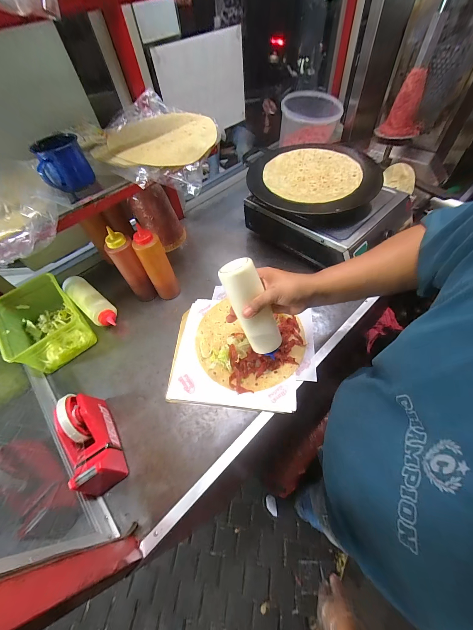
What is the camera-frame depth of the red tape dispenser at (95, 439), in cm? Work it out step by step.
Edges: (72, 394), (96, 498)
Actual size across the line of sight ≈ 18.3 cm
Size in pixels = √((96 − 72)² + (498 − 394)²) = 107 px
Focal length ≈ 240 px
Distance from the camera = focal length × actual size ÷ size in pixels = 240 × 18.3 ÷ 107 = 41.0 cm
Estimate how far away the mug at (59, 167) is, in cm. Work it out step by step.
Edges: (48, 136), (76, 193)
Actual size across the line of sight ≈ 11.1 cm
Size in pixels = √((76 − 48)² + (193 − 136)²) = 64 px
Distance from the camera = focal length × actual size ÷ size in pixels = 240 × 11.1 ÷ 64 = 41.6 cm
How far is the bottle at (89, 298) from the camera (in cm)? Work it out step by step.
Edges: (67, 278), (115, 326)
Actual size across the line of sight ≈ 17.6 cm
Size in pixels = √((115 − 67)² + (326 − 278)²) = 68 px
Distance from the camera = focal length × actual size ÷ size in pixels = 240 × 17.6 ÷ 68 = 62.1 cm
